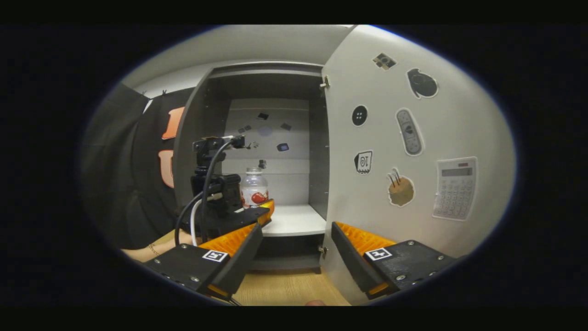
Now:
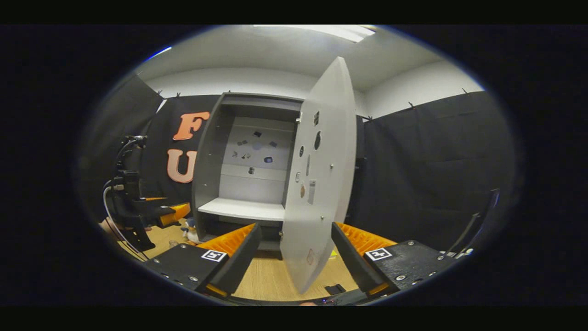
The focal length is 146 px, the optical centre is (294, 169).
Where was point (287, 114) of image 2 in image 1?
[299, 84]
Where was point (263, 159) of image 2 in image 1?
[276, 147]
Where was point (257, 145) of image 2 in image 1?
[265, 130]
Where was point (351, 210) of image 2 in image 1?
hidden
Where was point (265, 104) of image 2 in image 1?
[271, 70]
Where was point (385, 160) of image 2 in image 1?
hidden
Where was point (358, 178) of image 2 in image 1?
hidden
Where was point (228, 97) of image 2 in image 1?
[218, 71]
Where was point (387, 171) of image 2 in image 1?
hidden
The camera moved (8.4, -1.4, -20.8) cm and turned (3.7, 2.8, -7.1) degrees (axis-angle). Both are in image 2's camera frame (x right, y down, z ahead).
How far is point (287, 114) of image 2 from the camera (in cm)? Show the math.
Match in image 1: (299, 84)
Lens distortion: too large to triangulate
Estimated depth: about 70.7 cm
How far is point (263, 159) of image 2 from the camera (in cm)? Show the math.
Match in image 1: (276, 147)
Lens distortion: small
Corrected for the turn = (276, 147) rotated by (-3.7, -2.8, 7.1) degrees = (271, 154)
Shift in x = 271 - 263 = 8 px, too small to triangulate
Estimated depth: about 85.4 cm
